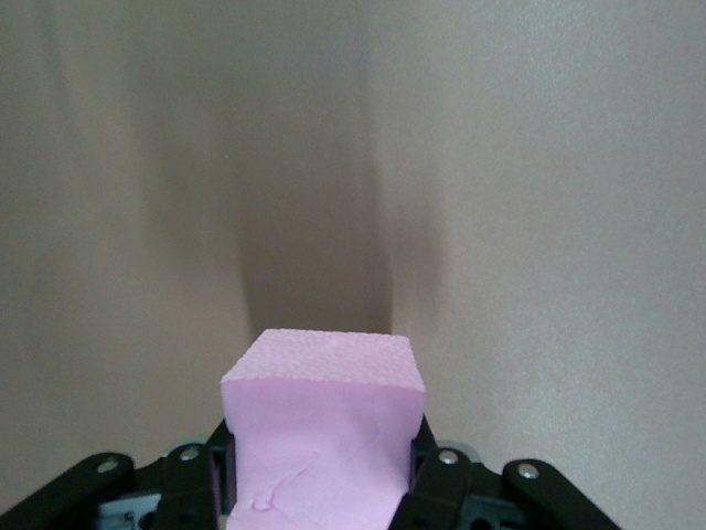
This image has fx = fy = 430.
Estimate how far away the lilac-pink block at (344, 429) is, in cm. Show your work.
Physical span ≈ 5.4 cm
Edge pixels: (230, 429), (418, 429)
Apparent span = 418 - 230 = 188 px
Distance = focal length * physical span / apparent span = 430 * 5.4 / 188 = 12.4 cm
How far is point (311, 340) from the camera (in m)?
0.160
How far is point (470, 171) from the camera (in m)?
0.189
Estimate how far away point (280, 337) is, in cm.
16.4
